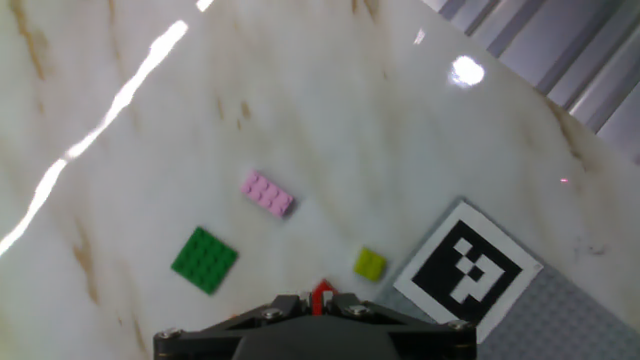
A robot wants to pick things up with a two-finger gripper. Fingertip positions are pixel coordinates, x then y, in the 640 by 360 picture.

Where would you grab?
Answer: [[342, 250], [396, 276]]

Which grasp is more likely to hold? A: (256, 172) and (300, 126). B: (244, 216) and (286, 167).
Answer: B

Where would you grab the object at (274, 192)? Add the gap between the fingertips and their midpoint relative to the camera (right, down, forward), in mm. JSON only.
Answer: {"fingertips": [[251, 217], [284, 169]], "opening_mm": 38, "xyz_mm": [-36, 12, 295]}

